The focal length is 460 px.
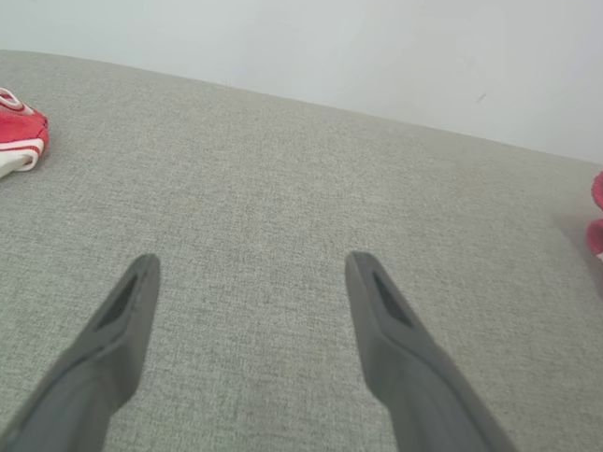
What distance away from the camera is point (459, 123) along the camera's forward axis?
0.62 m

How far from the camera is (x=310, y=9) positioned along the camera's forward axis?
0.55m

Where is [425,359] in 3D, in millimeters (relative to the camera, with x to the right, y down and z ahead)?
(21, 22, 76)

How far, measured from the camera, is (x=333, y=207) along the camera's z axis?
26.8 centimetres

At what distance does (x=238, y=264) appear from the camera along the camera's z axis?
21.4 centimetres

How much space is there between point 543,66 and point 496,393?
0.52 m

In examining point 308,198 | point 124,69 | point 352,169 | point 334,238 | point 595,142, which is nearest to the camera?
point 334,238

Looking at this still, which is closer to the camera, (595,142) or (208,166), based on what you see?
(208,166)

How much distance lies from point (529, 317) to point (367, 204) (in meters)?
0.10

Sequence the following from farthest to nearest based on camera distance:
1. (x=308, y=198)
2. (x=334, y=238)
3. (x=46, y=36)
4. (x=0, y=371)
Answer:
(x=46, y=36) > (x=308, y=198) > (x=334, y=238) > (x=0, y=371)

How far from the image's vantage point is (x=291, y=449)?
15.5 centimetres

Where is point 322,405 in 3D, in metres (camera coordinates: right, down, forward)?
(0.008, 0.069, 0.170)

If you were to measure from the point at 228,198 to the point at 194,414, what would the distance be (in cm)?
12.9

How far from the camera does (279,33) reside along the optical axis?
56.1 cm

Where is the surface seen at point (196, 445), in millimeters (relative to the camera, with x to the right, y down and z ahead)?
(-36, 76, 149)

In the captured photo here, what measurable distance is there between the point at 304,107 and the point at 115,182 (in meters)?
0.21

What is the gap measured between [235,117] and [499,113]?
40.6 centimetres

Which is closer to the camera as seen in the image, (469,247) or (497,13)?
(469,247)

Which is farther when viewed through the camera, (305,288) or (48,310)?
(305,288)

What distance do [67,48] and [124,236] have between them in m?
0.47

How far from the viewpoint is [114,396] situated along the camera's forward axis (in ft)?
0.26

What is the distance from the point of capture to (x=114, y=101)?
1.102 ft

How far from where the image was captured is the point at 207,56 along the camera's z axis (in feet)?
1.88
